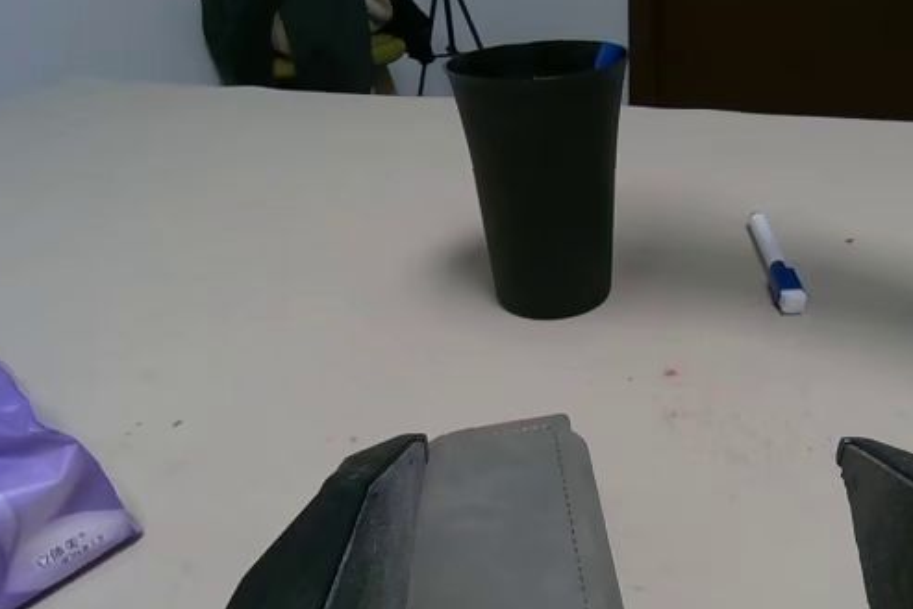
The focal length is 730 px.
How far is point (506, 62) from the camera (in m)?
0.344
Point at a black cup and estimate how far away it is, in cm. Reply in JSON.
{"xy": [539, 102], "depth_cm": 28.7}
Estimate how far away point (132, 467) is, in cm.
28.4
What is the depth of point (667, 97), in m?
2.124
